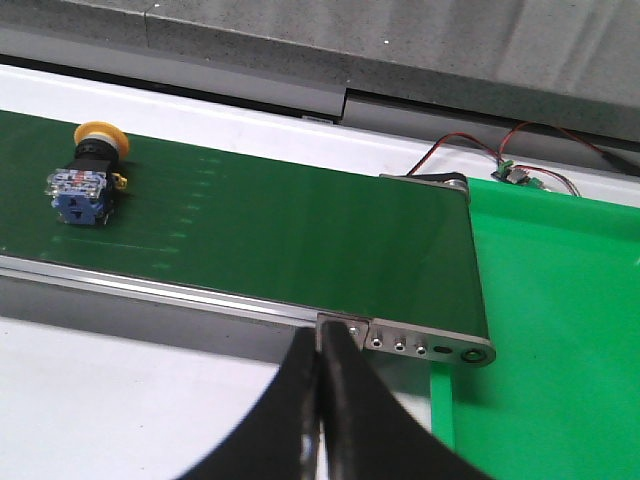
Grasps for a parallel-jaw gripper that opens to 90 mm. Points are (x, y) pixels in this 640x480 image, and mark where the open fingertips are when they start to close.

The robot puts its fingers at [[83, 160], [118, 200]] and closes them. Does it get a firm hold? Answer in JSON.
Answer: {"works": false, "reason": "too_narrow"}

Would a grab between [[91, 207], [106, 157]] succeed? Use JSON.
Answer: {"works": false, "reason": "too_narrow"}

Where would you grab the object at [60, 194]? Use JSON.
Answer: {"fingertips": [[36, 183], [160, 183]]}

